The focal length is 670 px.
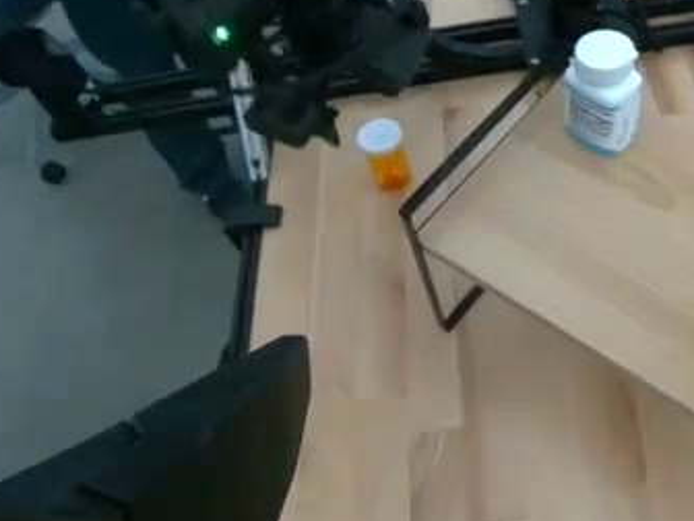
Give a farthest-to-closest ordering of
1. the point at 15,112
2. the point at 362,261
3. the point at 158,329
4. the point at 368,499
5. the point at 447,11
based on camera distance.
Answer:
1. the point at 15,112
2. the point at 158,329
3. the point at 447,11
4. the point at 362,261
5. the point at 368,499

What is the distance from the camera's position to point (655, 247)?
16.71 inches

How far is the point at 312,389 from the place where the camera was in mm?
610

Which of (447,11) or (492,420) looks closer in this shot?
(492,420)

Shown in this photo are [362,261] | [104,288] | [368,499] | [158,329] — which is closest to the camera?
[368,499]

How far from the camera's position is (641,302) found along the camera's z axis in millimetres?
408

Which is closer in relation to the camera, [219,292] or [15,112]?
[219,292]

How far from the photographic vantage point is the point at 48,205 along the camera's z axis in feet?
6.985

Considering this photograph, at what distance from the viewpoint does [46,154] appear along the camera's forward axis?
7.420 ft

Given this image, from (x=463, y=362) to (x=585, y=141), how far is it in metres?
0.218

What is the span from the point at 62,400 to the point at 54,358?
126mm

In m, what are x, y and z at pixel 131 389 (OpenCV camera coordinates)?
(-0.498, 0.303, 1.689)

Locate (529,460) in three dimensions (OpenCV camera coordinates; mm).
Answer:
(145, 159, 519)

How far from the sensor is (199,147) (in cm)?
175.5

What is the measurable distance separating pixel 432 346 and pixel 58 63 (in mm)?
554

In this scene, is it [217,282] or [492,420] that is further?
[217,282]

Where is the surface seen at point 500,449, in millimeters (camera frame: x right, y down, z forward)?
(124, 152, 530)

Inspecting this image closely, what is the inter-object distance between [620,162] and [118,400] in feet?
4.828

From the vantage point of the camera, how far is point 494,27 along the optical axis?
2.559 feet

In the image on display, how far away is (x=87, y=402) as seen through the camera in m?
1.707

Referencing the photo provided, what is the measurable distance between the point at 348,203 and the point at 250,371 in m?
0.625

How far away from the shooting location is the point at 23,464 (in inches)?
65.50

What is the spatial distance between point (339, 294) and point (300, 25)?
0.862 ft
